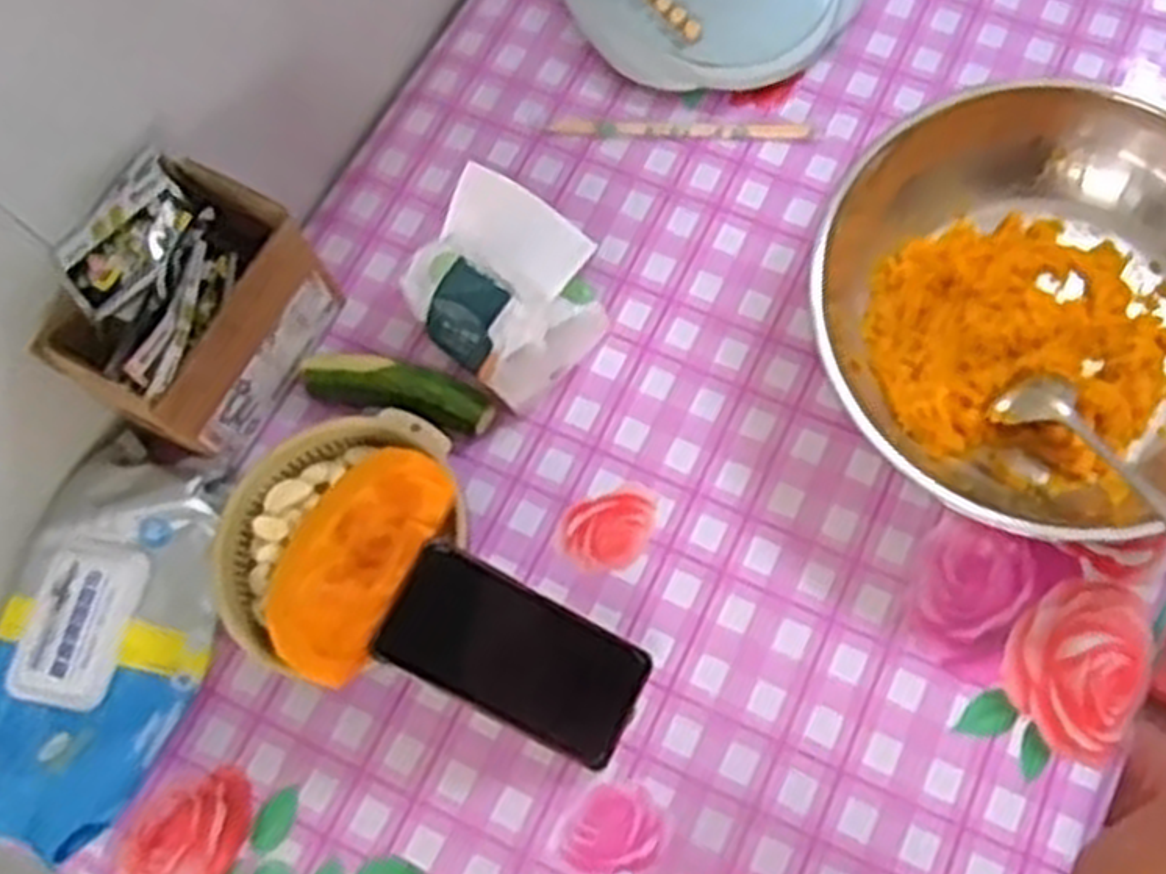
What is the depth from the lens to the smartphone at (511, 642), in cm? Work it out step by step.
Edges: (397, 593), (633, 714)
True span across the view ≈ 15.7 cm
Span in pixels = √((633 - 397)² + (714 - 593)²) = 265 px
Focal length ≈ 1250 px
Depth = focal length × true span / span in pixels = 1250 × 15.7 / 265 = 74.1 cm
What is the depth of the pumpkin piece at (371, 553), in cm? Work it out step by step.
Edges: (415, 449), (288, 671)
True span across the view ≈ 15.1 cm
Span in pixels = √((415 - 288)² + (671 - 449)²) = 256 px
Depth = focal length × true span / span in pixels = 1250 × 15.1 / 256 = 73.7 cm
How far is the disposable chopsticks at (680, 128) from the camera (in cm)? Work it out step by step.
Edges: (544, 128), (816, 131)
True span across the view ≈ 20.7 cm
Span in pixels = √((816 - 544)² + (131 - 128)²) = 272 px
Depth = focal length × true span / span in pixels = 1250 × 20.7 / 272 = 95.1 cm
